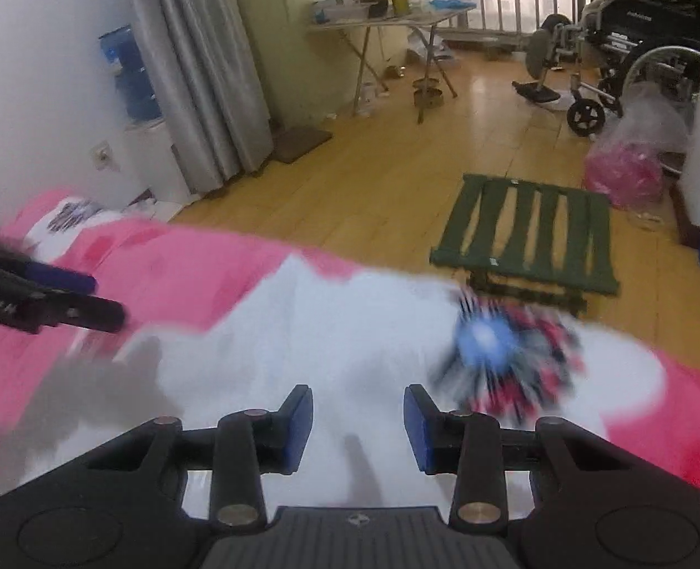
(1) Between the spot at pixel (404, 478) and the spot at pixel (299, 184), which is nearer the lens?
Solution: Pretty sure it's the spot at pixel (404, 478).
(2) Along the viewing direction, how far away is the spot at pixel (203, 301)?
Solution: Somewhere near 322 mm.
(3) Distance of the spot at pixel (221, 369) from the lens?
Solution: Its depth is about 251 mm.
